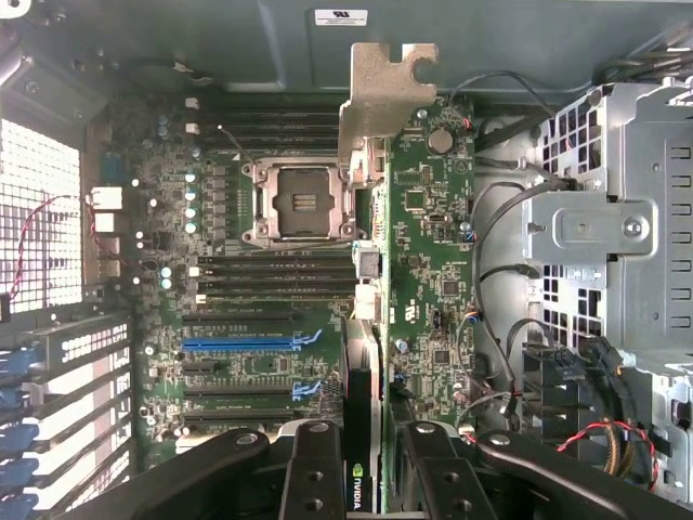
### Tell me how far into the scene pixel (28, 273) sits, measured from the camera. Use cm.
~25.5 centimetres

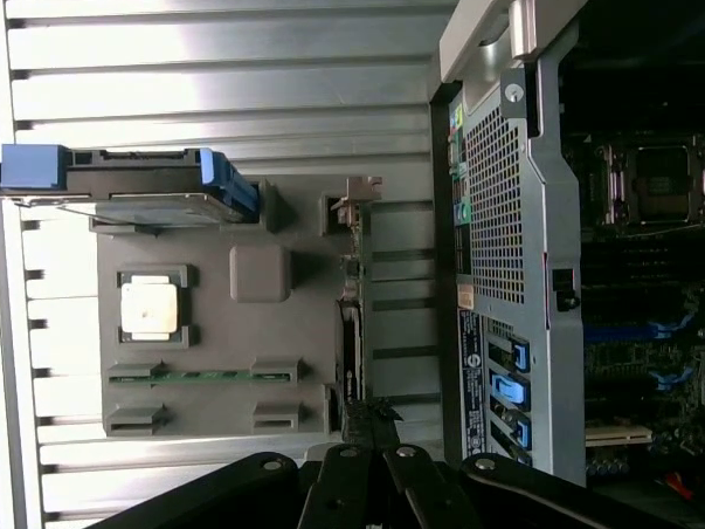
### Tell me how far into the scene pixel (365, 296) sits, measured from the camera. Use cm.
~29.9 centimetres

